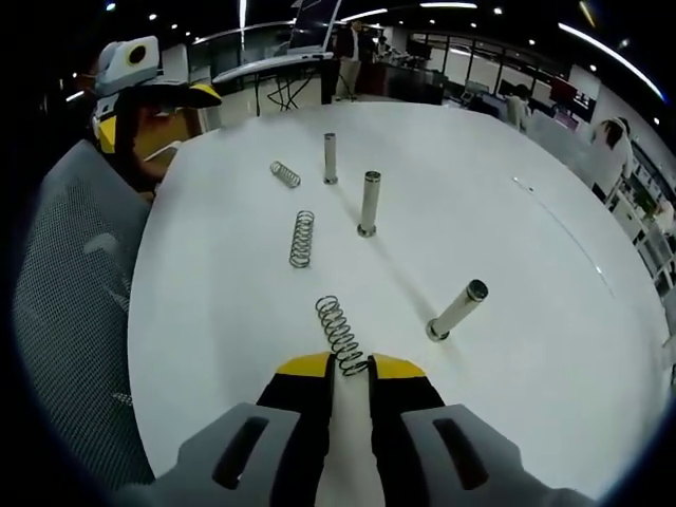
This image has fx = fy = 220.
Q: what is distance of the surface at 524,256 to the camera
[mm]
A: ~188 mm
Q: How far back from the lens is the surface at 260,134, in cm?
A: ~35.3 cm
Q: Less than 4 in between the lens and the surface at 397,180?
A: no
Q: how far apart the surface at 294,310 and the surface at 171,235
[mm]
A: ~174 mm
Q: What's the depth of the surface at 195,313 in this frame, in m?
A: ~0.141 m
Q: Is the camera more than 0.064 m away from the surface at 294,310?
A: yes
